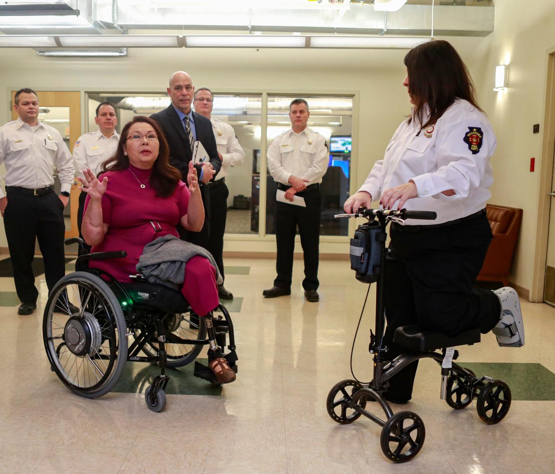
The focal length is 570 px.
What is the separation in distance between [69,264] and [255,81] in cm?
300

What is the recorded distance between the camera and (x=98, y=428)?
2.21 m

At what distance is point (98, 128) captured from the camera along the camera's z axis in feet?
23.2

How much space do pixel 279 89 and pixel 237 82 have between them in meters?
0.50

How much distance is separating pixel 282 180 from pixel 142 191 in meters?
2.25

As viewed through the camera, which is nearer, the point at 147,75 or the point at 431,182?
the point at 431,182

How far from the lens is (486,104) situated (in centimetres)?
581

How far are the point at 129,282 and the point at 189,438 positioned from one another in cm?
70

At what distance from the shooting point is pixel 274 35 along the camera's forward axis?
221 inches

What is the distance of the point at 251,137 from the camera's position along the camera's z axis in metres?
7.14

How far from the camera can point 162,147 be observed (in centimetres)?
275

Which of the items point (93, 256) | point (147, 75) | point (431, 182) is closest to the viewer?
point (431, 182)

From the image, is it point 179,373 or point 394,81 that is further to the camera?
point 394,81

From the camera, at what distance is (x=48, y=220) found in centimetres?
411

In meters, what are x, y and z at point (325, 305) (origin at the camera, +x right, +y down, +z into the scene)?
(0.38, 0.54, 4.48)

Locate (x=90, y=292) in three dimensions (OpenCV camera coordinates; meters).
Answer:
(-0.80, 0.24, 2.44)

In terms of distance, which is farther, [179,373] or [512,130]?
[512,130]

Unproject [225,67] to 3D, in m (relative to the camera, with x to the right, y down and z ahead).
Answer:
(-0.61, -2.01, 6.77)

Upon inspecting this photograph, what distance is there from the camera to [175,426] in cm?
224

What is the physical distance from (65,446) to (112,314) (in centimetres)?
52

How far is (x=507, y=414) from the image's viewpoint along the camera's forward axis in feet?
7.92

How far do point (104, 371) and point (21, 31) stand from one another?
164 inches

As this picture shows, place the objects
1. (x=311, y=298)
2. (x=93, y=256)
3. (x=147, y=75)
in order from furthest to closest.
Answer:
(x=147, y=75) > (x=311, y=298) > (x=93, y=256)
